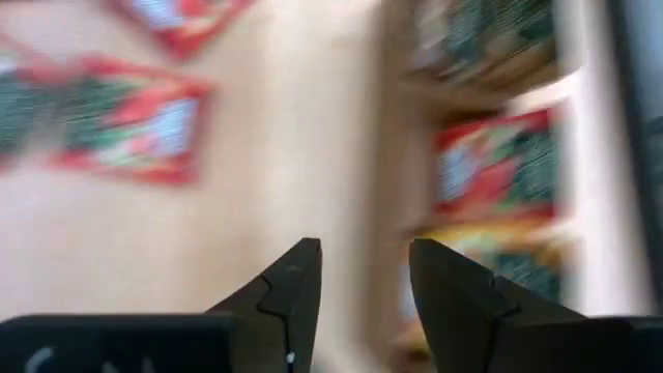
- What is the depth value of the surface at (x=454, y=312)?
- approximately 7.4 centimetres
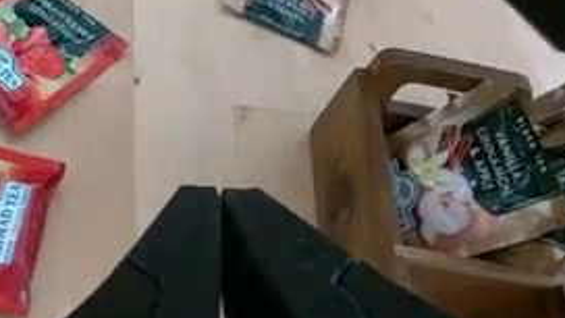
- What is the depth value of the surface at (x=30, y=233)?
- approximately 23.7 centimetres
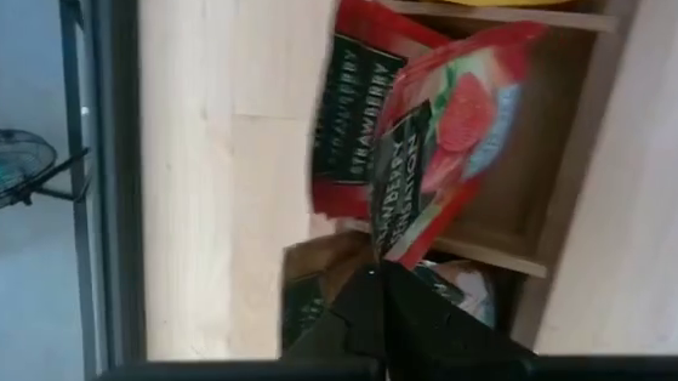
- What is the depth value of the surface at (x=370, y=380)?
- approximately 3.5 centimetres
